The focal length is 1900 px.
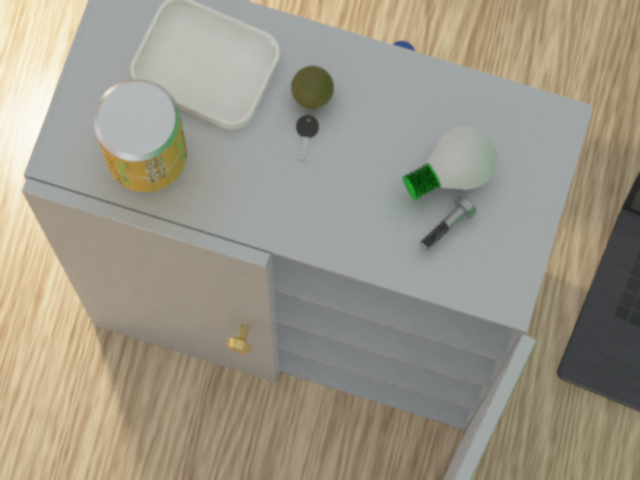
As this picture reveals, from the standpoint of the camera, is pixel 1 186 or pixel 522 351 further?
pixel 1 186

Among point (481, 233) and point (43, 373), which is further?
point (43, 373)

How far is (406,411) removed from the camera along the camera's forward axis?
7.534 feet

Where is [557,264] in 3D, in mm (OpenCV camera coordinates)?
(294, 30, 2344)

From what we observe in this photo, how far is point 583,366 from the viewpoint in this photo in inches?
90.61

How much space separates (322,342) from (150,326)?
0.204 m

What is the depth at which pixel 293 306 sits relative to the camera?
2.011 m

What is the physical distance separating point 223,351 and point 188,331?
0.071 m

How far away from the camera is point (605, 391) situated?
2.294 metres

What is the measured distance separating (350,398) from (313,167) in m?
0.628

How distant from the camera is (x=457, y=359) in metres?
1.999

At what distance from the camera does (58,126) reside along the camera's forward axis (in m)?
1.738

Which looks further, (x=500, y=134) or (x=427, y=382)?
(x=427, y=382)

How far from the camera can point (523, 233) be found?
171.7 cm

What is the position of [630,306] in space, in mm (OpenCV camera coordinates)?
(380, 81, 2319)

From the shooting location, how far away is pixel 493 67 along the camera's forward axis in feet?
7.894

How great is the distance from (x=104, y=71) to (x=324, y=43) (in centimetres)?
20.5

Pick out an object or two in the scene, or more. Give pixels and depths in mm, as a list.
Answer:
- ball (312,87): 1709 mm
- tray (207,61): 1751 mm
